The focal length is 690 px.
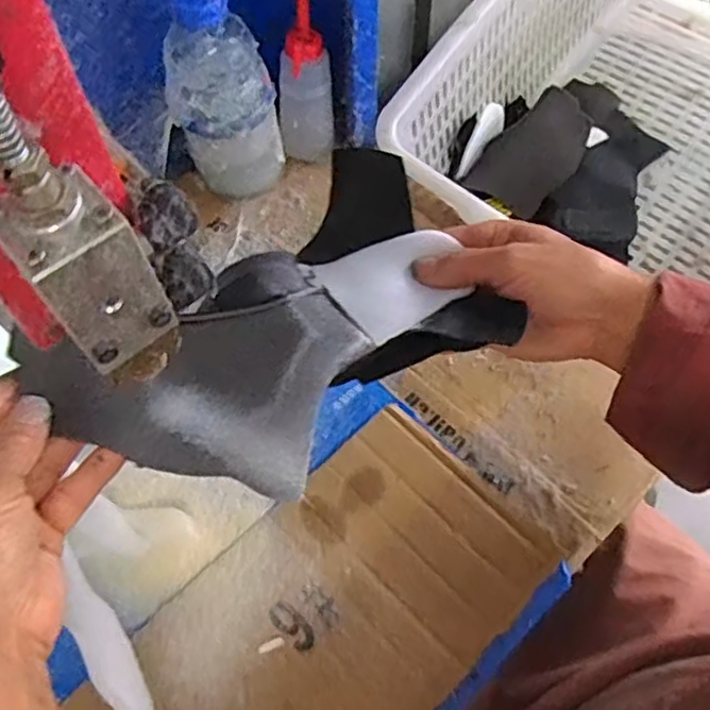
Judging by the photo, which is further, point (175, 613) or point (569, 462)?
point (569, 462)

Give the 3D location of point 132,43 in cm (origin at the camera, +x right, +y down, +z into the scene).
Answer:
(-17.4, -24.4, 53.9)

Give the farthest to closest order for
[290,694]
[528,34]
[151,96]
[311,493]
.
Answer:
1. [528,34]
2. [151,96]
3. [311,493]
4. [290,694]

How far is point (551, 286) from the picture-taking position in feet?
1.223

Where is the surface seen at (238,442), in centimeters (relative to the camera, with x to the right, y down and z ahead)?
(-5.6, 4.3, 33.5)

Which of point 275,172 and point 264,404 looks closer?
point 264,404

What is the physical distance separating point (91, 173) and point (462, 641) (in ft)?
1.151

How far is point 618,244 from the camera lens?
0.810 meters

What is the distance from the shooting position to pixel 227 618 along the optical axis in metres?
0.442

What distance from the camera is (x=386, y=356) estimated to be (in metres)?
0.374

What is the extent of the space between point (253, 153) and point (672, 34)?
0.642 m

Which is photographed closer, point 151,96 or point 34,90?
point 34,90

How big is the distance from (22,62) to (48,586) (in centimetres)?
20.2

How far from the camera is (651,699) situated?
0.407 meters

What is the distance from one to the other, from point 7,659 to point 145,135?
17.52 inches

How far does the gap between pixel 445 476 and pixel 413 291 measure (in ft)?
0.486

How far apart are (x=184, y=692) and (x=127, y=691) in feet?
0.112

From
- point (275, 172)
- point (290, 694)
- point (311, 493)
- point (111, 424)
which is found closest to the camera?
point (111, 424)

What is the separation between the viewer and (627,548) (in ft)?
1.757

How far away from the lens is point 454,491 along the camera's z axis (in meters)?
0.481

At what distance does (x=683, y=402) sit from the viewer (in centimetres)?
37.5

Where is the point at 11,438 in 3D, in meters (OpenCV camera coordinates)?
(-0.152, 0.037, 0.305)

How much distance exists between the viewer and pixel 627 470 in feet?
1.632
